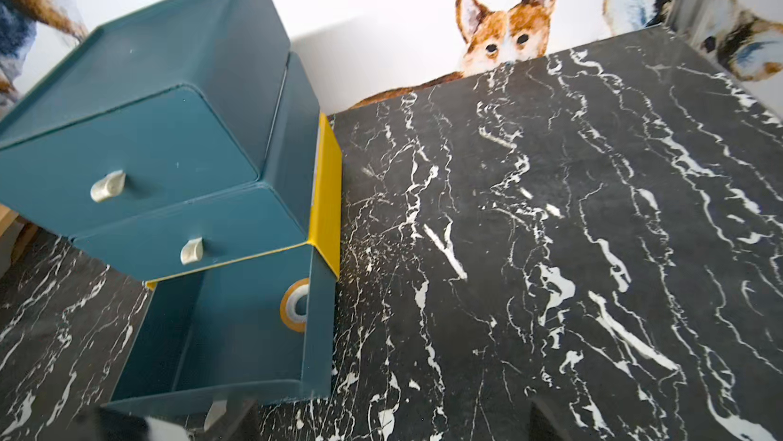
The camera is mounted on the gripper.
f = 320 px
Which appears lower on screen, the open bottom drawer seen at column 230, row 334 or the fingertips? The fingertips
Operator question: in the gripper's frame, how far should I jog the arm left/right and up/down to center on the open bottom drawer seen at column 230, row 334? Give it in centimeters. Left: 18.3cm; down: 16.0cm
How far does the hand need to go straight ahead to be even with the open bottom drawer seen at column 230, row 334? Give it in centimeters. 20.2cm
